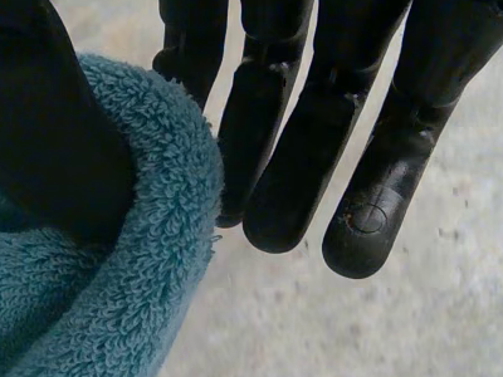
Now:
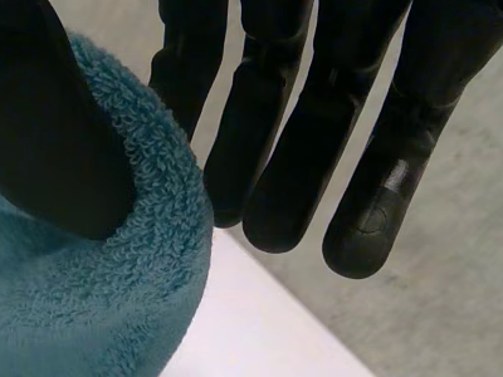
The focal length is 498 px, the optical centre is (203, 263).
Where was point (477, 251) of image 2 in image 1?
out of view
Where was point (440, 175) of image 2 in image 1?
out of view
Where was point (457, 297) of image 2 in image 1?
out of view
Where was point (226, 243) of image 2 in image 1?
out of view
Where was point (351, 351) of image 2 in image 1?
out of view
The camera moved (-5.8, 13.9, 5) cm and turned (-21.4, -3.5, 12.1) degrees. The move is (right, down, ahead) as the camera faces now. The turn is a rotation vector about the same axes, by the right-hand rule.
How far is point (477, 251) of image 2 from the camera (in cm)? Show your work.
In image 1: out of view, so can't triangulate
Depth ≈ 58.7 cm
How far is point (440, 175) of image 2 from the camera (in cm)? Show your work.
In image 1: out of view, so can't triangulate
Depth ≈ 58.3 cm
